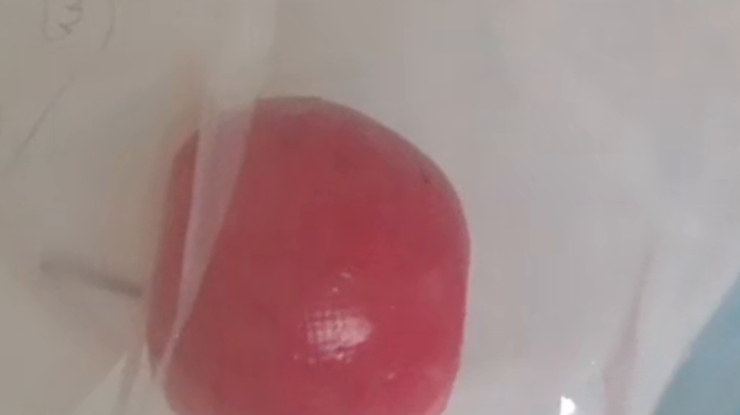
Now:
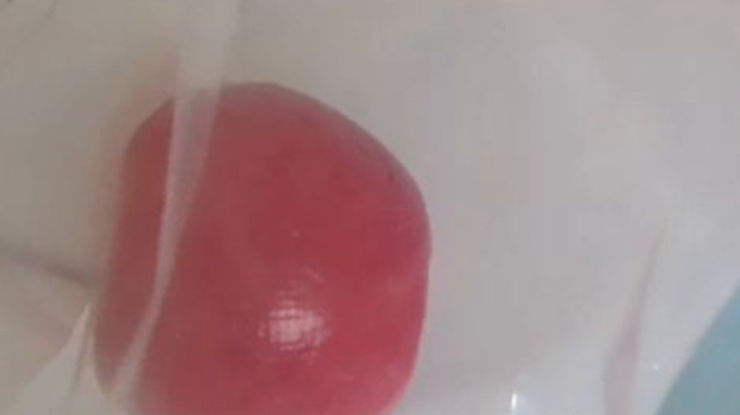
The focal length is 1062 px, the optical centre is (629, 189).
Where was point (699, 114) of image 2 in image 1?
[700, 110]
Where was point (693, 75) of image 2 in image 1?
[691, 72]
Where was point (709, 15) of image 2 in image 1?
[705, 11]
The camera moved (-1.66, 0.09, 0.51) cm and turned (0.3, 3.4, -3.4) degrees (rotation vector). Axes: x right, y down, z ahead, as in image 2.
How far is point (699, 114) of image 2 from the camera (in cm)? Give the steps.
Match in image 1: (700, 110)
Lens distortion: small
Without the rotation = (700, 110) rotated by (-0.3, -3.4, 3.4) degrees = (641, 118)
Disparity in x = 641 - 699 = -58 px
Pixels from centre = 641 - 629 = 12 px
Depth = (focal length * move right - pixels from centre * move ahead) / disparity = (1062 * (-1.66) - 12 * 0.51) / (-58) = (-1762.92 - 6.12) / (-58) = -1769.04 / (-58) = 30.5 cm
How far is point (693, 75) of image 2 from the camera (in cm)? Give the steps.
Match in image 1: (691, 72)
Lens distortion: small
Without the rotation = (691, 72) rotated by (-0.3, -3.4, 3.4) degrees = (635, 80)
Disparity in x = 635 - 693 = -58 px
Pixels from centre = 635 - 629 = 6 px
Depth = (focal length * move right - pixels from centre * move ahead) / disparity = (1062 * (-1.66) - 6 * 0.51) / (-58) = (-1762.92 - 3.06) / (-58) = -1765.98 / (-58) = 30.4 cm
